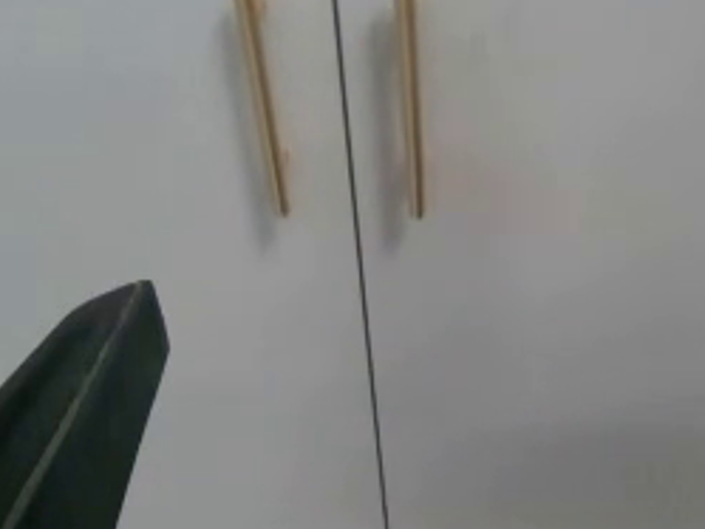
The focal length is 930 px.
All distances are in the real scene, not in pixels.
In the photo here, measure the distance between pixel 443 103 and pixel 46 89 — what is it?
0.23 metres

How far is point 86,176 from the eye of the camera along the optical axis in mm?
596

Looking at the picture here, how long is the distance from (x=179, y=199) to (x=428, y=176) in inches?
6.22

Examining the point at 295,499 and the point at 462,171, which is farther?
the point at 295,499

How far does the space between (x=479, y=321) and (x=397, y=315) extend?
0.189 feet

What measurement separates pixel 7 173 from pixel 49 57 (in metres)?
0.09

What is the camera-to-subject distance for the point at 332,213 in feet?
1.96

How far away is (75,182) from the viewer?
23.64 inches

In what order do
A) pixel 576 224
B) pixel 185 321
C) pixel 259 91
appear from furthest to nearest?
pixel 185 321 → pixel 576 224 → pixel 259 91

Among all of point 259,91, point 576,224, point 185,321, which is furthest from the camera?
point 185,321

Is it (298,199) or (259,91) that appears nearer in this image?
(259,91)

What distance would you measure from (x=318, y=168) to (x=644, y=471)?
37.7 cm

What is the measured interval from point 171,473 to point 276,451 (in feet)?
0.32

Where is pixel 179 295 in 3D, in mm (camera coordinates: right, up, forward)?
(-119, -22, 650)

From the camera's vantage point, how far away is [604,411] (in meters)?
0.69

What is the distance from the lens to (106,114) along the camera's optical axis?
1.861 ft

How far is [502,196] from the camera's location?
1.892ft

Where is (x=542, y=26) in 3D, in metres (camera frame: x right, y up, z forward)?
(0.103, 0.128, 0.505)

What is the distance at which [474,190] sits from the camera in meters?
0.57

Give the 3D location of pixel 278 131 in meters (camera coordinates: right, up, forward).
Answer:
(-0.043, 0.078, 0.563)

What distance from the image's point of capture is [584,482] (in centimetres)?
74.3

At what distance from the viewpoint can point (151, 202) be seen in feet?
1.98

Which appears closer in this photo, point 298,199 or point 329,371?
point 298,199
